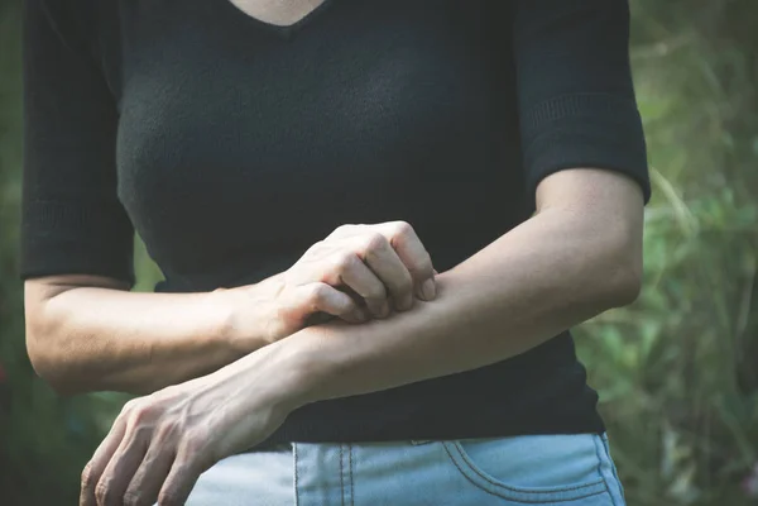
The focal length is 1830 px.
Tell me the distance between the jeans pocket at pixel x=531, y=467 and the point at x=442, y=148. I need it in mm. 232 millimetres
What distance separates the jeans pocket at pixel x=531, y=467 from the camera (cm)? 128.6 centimetres
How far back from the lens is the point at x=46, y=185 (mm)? 1432 millimetres
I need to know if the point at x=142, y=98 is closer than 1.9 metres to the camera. yes
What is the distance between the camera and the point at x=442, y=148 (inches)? 50.7 inches
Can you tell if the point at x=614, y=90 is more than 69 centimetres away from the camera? yes
